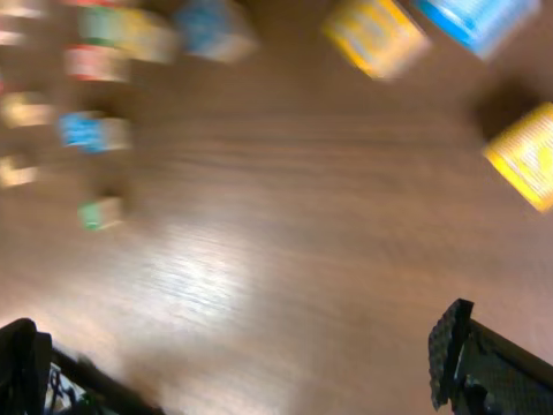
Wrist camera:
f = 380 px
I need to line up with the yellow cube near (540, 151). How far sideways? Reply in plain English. About 5.4 inches to the right, I think.
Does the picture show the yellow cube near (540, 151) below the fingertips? No.
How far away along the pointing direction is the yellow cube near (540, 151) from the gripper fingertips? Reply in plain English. Close to 3.3 inches.
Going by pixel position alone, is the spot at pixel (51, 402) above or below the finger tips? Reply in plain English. The spot at pixel (51, 402) appears below the finger tips in the image.
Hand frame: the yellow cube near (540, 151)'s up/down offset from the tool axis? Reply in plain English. The yellow cube near (540, 151) is 1.1 inches up.
